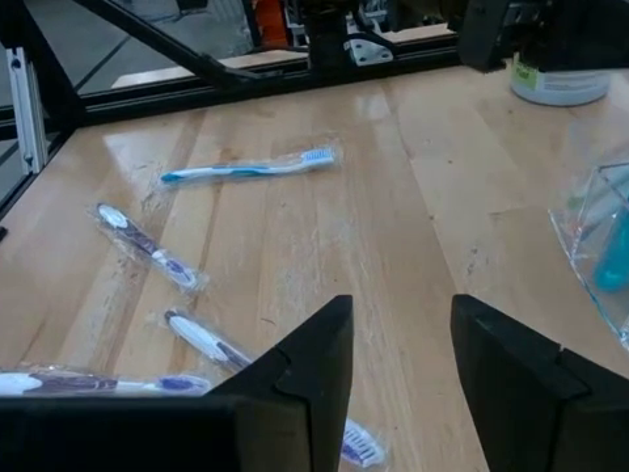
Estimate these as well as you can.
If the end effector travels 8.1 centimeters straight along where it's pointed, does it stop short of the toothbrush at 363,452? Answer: no
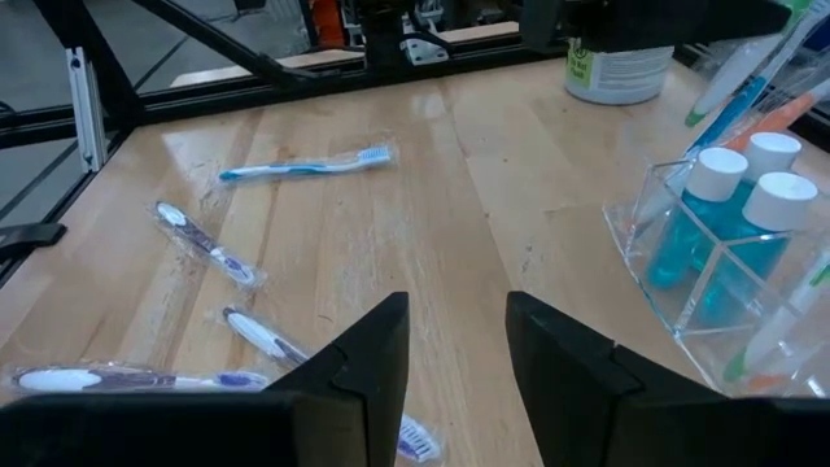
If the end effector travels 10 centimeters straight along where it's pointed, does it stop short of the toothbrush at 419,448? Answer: no
